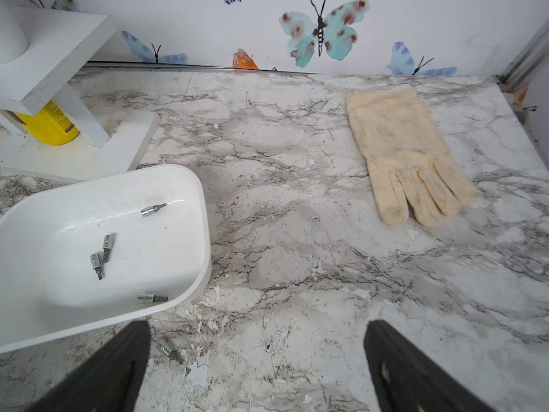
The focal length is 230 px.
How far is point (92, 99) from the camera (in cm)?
46.1
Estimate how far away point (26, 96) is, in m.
0.216
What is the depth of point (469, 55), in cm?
42.2
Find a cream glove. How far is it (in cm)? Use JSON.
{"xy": [401, 143], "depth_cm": 35.8}
